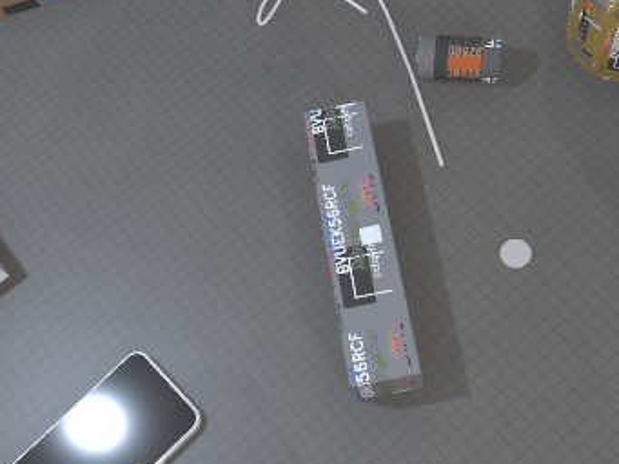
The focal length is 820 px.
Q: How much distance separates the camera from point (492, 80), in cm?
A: 61.7
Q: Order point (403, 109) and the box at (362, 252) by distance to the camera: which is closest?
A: box at (362, 252)
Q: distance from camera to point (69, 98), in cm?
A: 69.0
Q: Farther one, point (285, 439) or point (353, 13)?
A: point (353, 13)
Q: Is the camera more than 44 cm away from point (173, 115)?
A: yes
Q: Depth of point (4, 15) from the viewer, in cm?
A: 73.3
